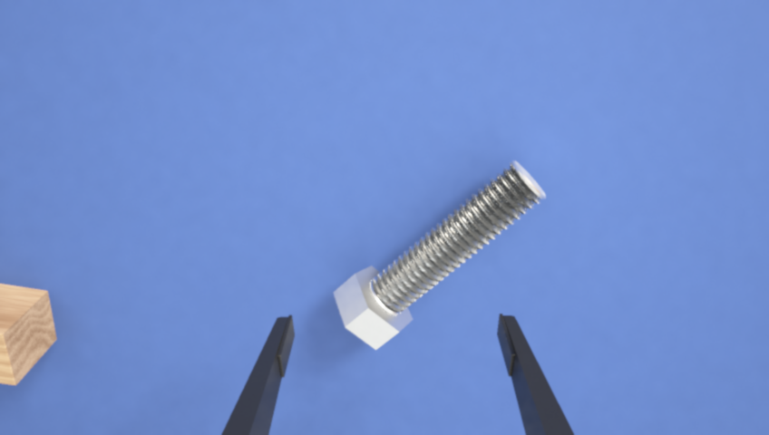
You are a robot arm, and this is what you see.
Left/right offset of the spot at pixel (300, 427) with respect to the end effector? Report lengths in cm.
5.3cm to the left
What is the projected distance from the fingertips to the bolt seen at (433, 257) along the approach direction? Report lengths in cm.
3.4cm
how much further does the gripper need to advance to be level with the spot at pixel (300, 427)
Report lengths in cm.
5.8cm
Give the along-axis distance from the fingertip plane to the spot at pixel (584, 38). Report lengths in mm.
56mm
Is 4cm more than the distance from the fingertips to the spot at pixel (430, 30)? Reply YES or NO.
NO
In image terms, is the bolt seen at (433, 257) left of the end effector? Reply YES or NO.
NO
